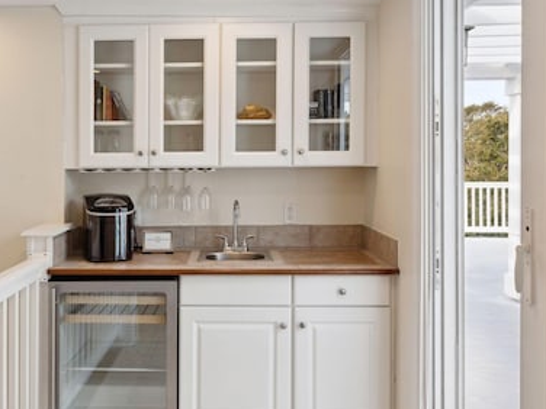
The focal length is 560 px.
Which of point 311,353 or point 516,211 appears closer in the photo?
point 311,353

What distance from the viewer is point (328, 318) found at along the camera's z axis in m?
2.74

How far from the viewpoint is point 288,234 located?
3311 mm

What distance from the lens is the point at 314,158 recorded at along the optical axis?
3.01m

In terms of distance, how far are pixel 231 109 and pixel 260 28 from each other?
0.46 m

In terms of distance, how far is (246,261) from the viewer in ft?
9.63

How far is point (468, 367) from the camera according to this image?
375cm

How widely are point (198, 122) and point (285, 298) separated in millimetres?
1034

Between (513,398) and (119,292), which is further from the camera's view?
(513,398)

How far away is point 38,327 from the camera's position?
2.61 metres

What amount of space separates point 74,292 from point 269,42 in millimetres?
1612

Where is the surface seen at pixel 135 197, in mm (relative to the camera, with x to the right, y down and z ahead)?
(-805, -40, 3263)

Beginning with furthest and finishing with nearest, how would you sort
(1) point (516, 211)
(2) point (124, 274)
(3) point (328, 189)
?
(1) point (516, 211) > (3) point (328, 189) > (2) point (124, 274)

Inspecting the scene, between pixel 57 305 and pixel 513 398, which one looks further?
pixel 513 398

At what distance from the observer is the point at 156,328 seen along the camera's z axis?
2.76m

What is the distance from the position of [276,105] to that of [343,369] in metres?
1.37

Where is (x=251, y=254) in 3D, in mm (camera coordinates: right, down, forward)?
(-120, 277, 3151)

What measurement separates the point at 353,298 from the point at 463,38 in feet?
4.20

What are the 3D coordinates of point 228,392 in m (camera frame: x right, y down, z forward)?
(-0.21, 0.90, 2.74)

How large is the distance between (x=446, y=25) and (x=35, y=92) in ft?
6.78

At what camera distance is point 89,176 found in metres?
3.24

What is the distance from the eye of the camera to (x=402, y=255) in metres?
2.63

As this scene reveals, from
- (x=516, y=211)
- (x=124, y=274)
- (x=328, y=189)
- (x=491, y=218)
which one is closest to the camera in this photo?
(x=124, y=274)
